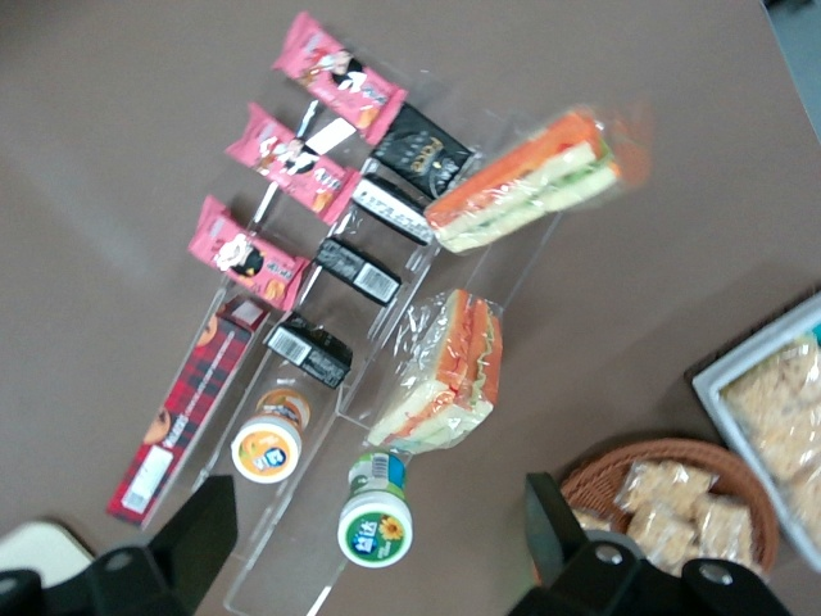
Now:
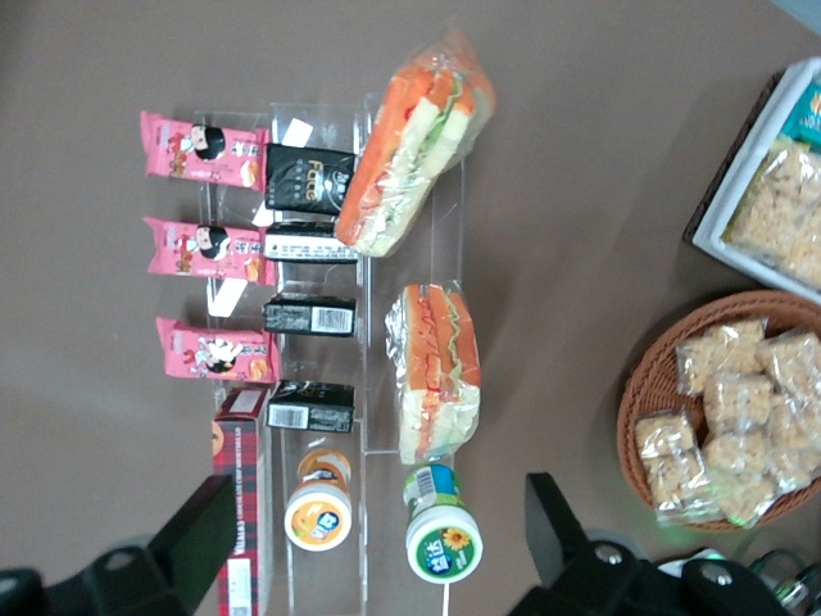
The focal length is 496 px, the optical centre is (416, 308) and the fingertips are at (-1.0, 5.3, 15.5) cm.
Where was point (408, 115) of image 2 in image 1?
[562, 149]
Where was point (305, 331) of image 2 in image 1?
[348, 280]
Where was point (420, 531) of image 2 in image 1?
[363, 507]
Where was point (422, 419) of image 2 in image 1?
[426, 410]
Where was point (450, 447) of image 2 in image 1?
[419, 446]
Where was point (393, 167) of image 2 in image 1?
[518, 183]
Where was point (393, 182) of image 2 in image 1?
[509, 196]
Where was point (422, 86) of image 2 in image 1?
[588, 132]
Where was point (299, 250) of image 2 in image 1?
[383, 208]
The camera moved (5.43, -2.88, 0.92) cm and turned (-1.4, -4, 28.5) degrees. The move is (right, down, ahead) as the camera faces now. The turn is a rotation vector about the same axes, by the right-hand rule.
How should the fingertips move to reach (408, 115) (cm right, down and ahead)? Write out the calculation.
Match in image 1: (562, 149)
Lens distortion: small
With the camera's turn undone = (562, 149) rotated by (1.4, 4, -28.5) degrees = (500, 73)
Shift in x = 500 - 408 = 92 px
Pixels from centre = 500 - 416 = 84 px
Depth = (focal length * move right - pixels from centre * move ahead) / shift = (496 * 5.43 - 84 * 0.92) / 92 = (2693.28 - 77.28) / 92 = 2616 / 92 = 28.4 cm
Right of the camera = (x - centre x) * depth / focal length = (408 - 416) * 28.4 / 496 = -0.5 cm
Down from the camera = (y - centre y) * depth / focal length = (115 - 308) * 28.4 / 496 = -11.1 cm
From the fingertips = (right, down, depth) - fingertips = (-0.5, -11.1, 28.4) - (-1.0, 5.3, 15.5) = (0.5, -16.4, 12.9) cm
Between the fingers? no
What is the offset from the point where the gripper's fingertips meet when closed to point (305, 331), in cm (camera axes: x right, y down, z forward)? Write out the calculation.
Match in image 1: (348, 280)
Lens distortion: small
With the camera's turn undone = (348, 280) rotated by (1.4, 4, -28.5) degrees = (374, 296)
Shift in x = 374 - 305 = 69 px
Pixels from centre = 374 - 416 = -42 px
Depth = (focal length * move right - pixels from centre * move ahead) / shift = (496 * 5.43 - (-42) * 0.92) / 69 = (2693.28 - (-38.64)) / 69 = 2731.92 / 69 = 39.6 cm
Right of the camera = (x - centre x) * depth / focal length = (305 - 416) * 39.6 / 496 = -8.9 cm
Down from the camera = (y - centre y) * depth / focal length = (331 - 308) * 39.6 / 496 = 1.8 cm
From the fingertips = (right, down, depth) - fingertips = (-8.9, 1.8, 39.6) - (-1.0, 5.3, 15.5) = (-7.9, -3.5, 24.1) cm
Between the fingers? no
